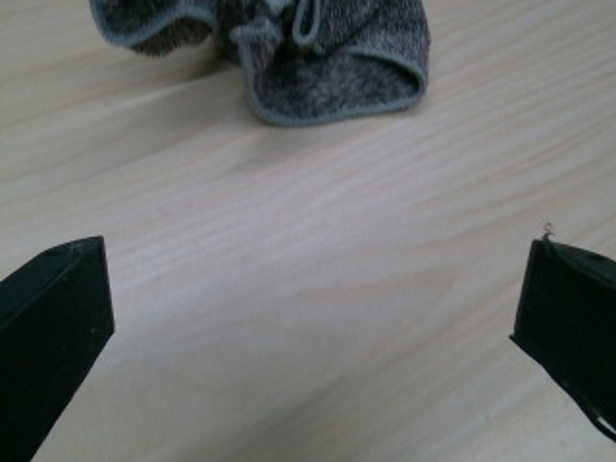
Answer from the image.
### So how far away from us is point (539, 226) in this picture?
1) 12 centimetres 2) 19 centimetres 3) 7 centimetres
2) 19 centimetres

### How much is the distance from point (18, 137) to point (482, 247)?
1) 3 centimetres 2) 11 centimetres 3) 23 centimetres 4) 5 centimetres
3) 23 centimetres

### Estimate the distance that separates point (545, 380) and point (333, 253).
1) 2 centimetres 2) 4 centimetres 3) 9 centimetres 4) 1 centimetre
3) 9 centimetres

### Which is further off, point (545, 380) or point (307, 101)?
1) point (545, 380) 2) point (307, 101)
2) point (307, 101)

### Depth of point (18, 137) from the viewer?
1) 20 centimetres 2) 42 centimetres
1) 20 centimetres

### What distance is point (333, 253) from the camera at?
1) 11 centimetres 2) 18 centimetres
2) 18 centimetres

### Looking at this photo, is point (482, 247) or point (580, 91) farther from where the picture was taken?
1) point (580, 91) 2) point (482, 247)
1) point (580, 91)

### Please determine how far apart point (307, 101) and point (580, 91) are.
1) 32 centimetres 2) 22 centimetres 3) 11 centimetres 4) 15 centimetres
4) 15 centimetres

